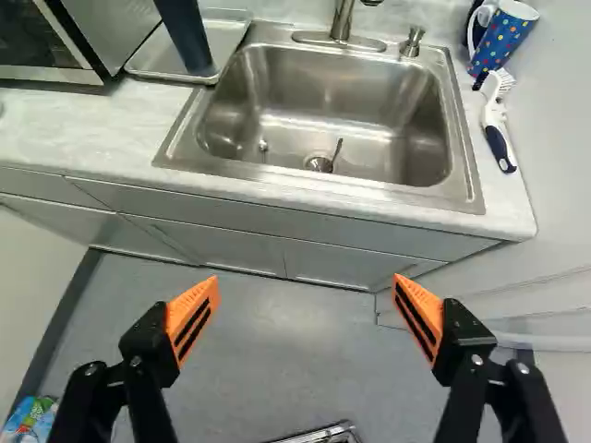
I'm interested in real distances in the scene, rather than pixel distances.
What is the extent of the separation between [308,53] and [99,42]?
0.436 meters

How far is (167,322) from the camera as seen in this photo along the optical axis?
0.121 metres

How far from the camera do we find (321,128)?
68.8cm

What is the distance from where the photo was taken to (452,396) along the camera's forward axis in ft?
0.290

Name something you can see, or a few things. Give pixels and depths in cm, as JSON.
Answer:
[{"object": "dark cup", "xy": [186, 35], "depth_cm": 41.6}, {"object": "tray", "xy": [223, 39], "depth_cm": 54.2}]

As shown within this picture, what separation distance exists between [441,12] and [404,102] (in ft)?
0.730

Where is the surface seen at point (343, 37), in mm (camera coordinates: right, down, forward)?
(100, -478, 536)

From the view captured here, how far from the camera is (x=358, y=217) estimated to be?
400mm

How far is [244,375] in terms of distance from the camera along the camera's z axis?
90.2 centimetres

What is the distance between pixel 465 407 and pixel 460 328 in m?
0.035

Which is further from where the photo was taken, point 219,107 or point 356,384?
point 356,384

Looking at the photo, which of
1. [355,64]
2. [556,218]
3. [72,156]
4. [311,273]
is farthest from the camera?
[311,273]

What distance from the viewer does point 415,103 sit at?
574 mm

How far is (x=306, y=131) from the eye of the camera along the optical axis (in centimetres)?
68.9

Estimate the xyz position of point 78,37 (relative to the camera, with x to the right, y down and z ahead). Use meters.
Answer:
(-0.399, -0.344, 0.366)

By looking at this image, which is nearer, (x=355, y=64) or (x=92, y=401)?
(x=92, y=401)

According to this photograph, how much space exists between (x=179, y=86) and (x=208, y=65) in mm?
77

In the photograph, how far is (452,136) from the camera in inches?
17.51
